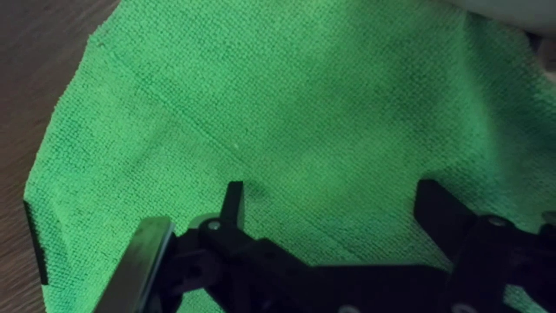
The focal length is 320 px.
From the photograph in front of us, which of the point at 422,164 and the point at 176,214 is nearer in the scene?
the point at 422,164

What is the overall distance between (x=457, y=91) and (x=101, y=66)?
17.4cm

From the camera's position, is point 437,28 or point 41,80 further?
point 41,80

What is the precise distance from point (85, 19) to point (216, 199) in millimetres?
113

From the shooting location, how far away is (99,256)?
0.187 metres

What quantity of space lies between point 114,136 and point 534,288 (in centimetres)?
19.8

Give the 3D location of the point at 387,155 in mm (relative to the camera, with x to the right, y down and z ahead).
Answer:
(55, 0, 159)

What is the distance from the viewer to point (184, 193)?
174 millimetres

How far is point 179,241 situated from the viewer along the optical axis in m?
0.116

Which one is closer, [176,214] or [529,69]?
[529,69]

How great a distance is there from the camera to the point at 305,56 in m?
0.154

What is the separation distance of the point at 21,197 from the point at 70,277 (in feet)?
0.181

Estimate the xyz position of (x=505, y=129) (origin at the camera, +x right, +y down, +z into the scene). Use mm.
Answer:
(106, -13, 148)

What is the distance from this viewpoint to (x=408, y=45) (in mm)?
147

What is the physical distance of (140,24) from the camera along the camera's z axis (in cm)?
15.9

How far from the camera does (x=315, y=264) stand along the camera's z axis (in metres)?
0.174

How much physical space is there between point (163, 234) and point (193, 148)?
0.067 m

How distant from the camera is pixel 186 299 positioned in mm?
179

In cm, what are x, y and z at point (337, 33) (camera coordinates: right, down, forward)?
(2.8, -5.8, 15.0)

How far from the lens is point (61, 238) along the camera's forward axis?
0.188m
